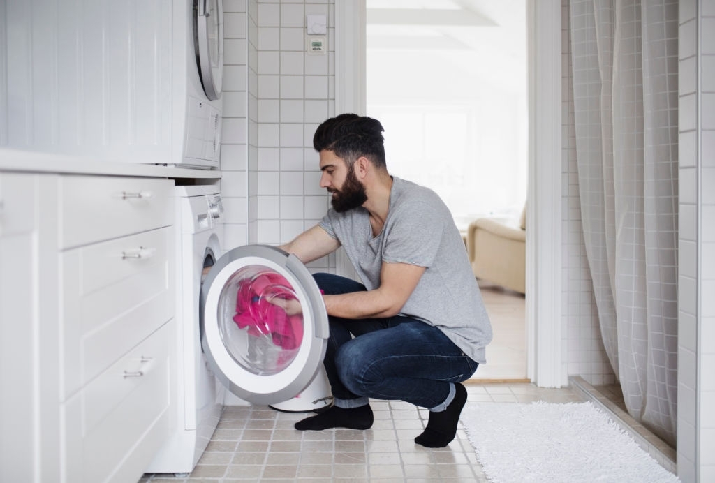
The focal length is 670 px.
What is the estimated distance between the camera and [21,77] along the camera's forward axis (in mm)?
1983

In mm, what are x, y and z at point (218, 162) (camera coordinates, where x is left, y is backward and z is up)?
(514, -2465, 290)

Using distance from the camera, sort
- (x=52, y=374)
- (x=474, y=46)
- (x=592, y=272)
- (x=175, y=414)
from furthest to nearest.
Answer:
1. (x=474, y=46)
2. (x=592, y=272)
3. (x=175, y=414)
4. (x=52, y=374)

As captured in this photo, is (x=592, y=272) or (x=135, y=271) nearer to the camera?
(x=135, y=271)

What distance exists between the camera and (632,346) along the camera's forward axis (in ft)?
7.80

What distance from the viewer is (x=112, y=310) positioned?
4.62 feet

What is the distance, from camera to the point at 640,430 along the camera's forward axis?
2.26 m

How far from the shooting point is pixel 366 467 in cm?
205

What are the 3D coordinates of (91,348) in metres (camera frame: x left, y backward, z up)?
(0.52, -1.30, -0.21)

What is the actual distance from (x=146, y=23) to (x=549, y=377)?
7.01 ft

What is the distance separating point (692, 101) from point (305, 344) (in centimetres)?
125

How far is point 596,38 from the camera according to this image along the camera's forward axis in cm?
257

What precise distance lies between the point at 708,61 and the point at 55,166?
5.30ft

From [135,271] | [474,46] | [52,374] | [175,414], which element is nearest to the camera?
[52,374]

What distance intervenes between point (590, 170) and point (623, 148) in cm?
33

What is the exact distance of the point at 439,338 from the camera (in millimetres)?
2133

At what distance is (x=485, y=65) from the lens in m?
8.50

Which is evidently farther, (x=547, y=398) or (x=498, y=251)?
(x=498, y=251)

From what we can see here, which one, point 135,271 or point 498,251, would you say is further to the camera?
point 498,251

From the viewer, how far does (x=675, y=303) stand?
2.13 metres

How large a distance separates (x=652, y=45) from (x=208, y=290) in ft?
5.25

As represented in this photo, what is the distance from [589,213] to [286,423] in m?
1.44

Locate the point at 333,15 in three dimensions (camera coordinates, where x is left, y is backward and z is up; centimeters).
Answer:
(10, -276, 94)
